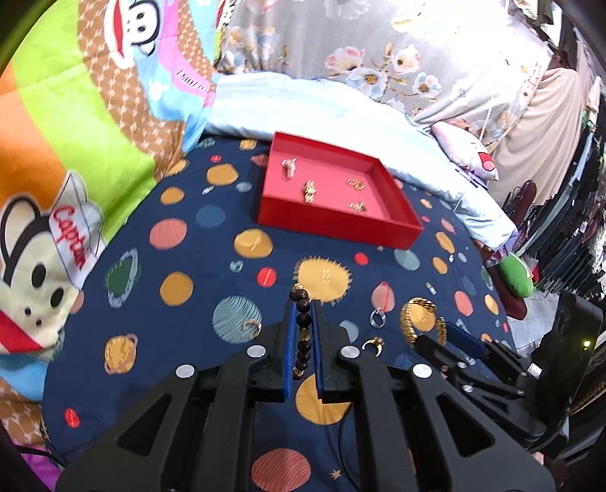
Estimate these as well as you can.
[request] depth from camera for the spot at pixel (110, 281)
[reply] 7 inches
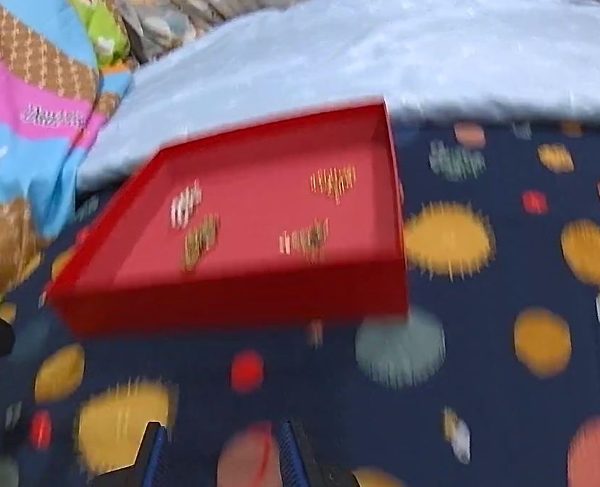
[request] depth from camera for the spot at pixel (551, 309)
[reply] 9 inches
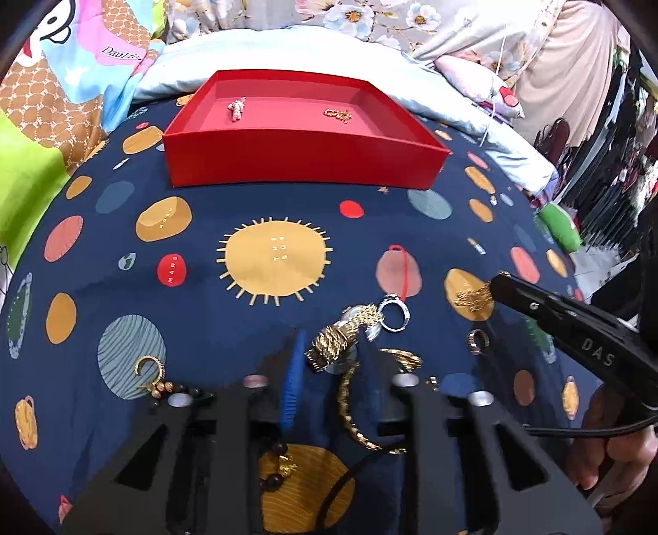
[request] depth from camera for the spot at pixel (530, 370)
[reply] 6 inches
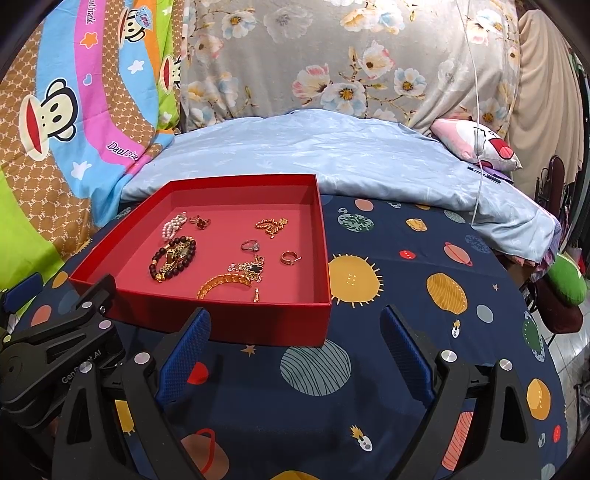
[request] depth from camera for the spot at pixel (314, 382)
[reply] 5 inches
